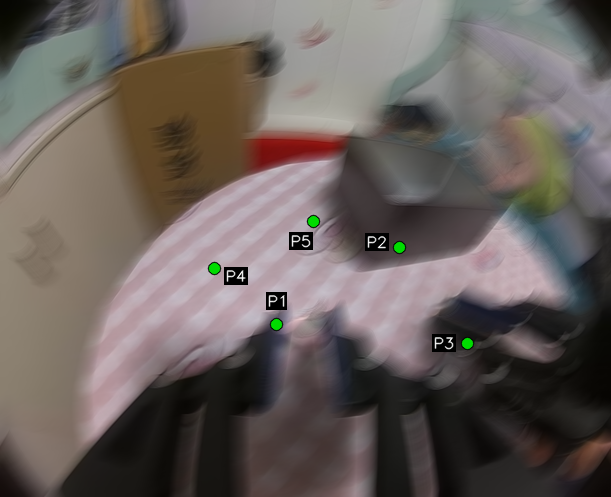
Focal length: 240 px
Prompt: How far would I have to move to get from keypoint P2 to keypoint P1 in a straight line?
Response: 10.9 cm

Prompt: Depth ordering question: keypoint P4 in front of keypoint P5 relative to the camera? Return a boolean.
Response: true

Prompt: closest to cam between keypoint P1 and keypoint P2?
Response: keypoint P1

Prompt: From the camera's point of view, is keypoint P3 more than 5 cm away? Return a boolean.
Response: true

